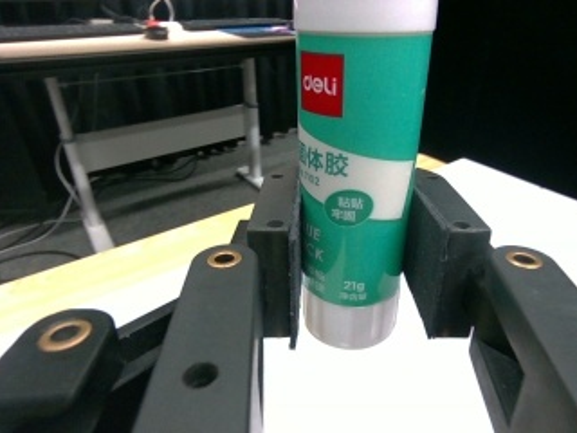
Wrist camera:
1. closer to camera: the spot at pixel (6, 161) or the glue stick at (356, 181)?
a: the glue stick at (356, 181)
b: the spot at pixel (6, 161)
a: the glue stick at (356, 181)
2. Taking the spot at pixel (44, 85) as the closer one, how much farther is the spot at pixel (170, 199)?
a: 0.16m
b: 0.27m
b: 0.27m
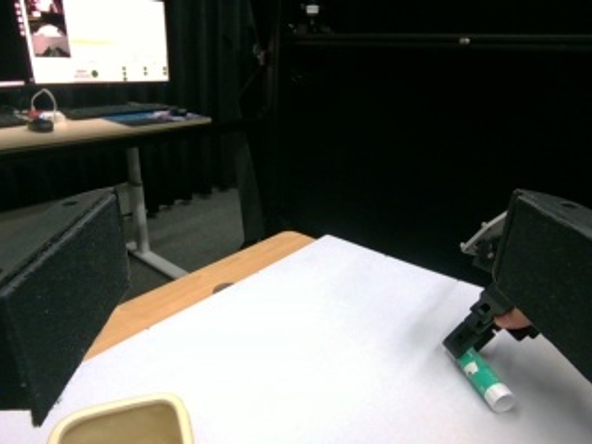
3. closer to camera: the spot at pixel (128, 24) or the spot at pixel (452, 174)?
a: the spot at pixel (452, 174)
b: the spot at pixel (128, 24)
a: the spot at pixel (452, 174)
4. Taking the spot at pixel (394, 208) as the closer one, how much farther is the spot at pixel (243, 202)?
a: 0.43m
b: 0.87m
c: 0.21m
a: 0.43m
